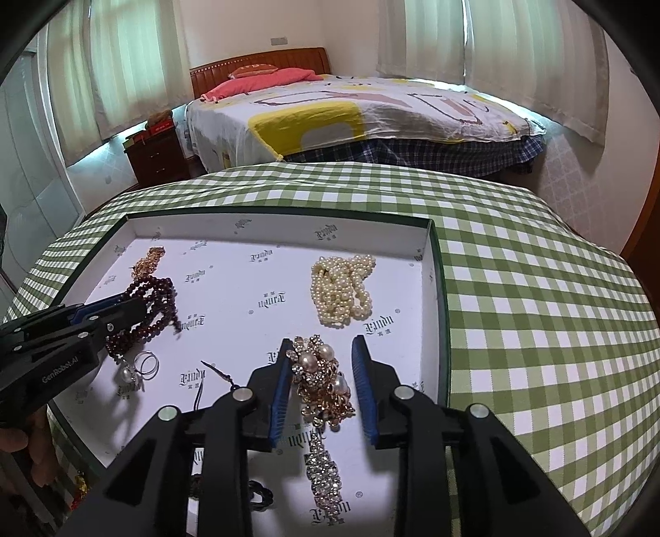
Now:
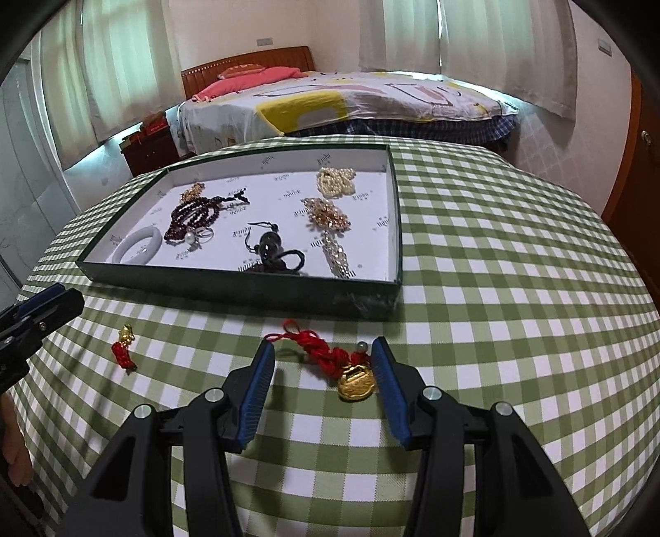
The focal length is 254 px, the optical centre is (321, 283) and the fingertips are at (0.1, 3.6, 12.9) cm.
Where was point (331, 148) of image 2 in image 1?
[337, 216]
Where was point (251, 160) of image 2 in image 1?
[221, 221]
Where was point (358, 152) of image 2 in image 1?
[380, 226]
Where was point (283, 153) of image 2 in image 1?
[264, 216]
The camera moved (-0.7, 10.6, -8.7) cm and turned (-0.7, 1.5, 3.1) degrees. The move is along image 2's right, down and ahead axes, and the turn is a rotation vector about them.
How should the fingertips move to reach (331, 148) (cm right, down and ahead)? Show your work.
Match in image 1: (337, 216)
Lens distortion: too large to triangulate
Depth ≈ 26.5 cm
Right of the camera ≈ 1.1 cm
Down from the camera ≈ -15.8 cm
Offset = (right, down, depth) − fingertips = (1.1, -15.8, 26.5) − (0.1, 3.6, 12.9) = (1.0, -19.4, 13.6) cm
Is that point where the fingertips would close? no
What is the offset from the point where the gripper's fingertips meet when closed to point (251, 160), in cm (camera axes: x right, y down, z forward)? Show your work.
Match in image 1: (221, 221)
Lens distortion: too large to triangulate
Depth ≈ 29.1 cm
Right of the camera ≈ -9.1 cm
Down from the camera ≈ -15.9 cm
Offset = (right, down, depth) − fingertips = (-9.1, -15.9, 29.1) − (0.1, 3.6, 12.9) = (-9.2, -19.5, 16.2) cm
Is that point where the fingertips would close? no
